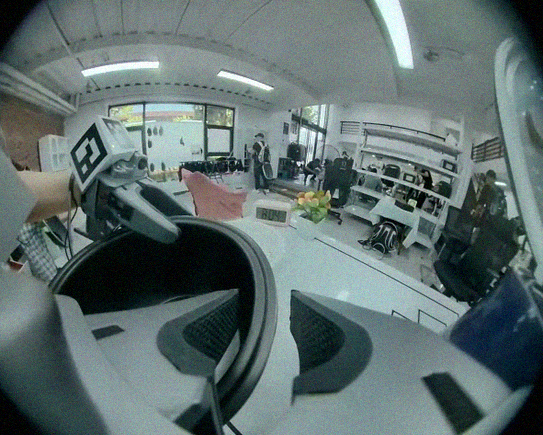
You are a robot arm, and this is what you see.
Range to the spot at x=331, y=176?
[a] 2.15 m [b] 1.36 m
a
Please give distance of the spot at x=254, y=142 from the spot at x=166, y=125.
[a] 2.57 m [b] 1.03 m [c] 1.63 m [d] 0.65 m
a
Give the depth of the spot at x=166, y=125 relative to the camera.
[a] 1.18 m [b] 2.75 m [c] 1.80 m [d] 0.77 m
b
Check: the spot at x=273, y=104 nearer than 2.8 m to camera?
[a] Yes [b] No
b
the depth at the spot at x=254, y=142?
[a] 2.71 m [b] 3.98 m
b
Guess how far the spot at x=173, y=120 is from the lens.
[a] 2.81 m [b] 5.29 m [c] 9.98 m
a
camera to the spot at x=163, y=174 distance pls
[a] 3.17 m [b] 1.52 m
a
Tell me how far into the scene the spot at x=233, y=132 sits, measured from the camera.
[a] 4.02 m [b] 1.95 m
a
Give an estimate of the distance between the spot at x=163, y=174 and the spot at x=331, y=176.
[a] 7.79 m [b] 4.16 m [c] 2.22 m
b
